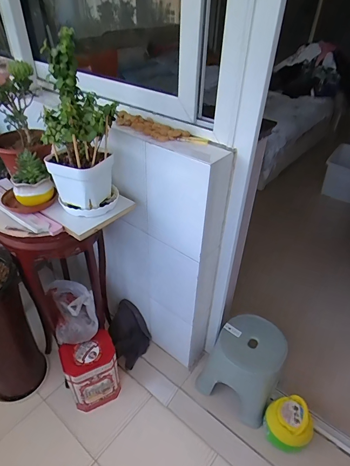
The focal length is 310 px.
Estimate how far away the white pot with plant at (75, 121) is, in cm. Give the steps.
Edges: (72, 28), (75, 216)
Actual size ~ 45.3 cm
Size in the image = sqrt((75 - 72)**2 + (216 - 28)**2) = 188 px
Distance from the camera = focal length * actual size / size in the image = 310 * 45.3 / 188 = 74.7 cm
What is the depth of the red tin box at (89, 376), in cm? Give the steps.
Edges: (62, 344), (89, 411)
Actual size ~ 26.3 cm
Size in the image = sqrt((89 - 62)**2 + (411 - 344)**2) = 72 px
Distance from the camera = focal length * actual size / size in the image = 310 * 26.3 / 72 = 113.2 cm
